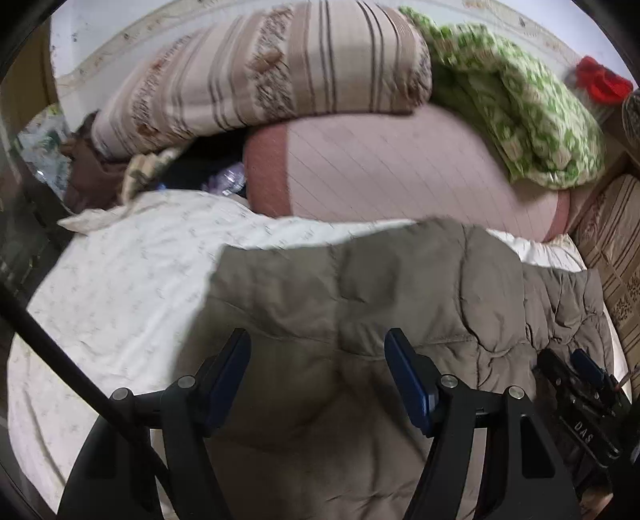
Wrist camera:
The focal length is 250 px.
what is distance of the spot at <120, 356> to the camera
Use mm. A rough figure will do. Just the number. 256
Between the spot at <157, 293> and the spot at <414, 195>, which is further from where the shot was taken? spot at <414, 195>
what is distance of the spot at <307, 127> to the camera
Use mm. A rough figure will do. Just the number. 393
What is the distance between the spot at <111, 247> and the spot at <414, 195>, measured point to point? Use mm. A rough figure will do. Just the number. 629
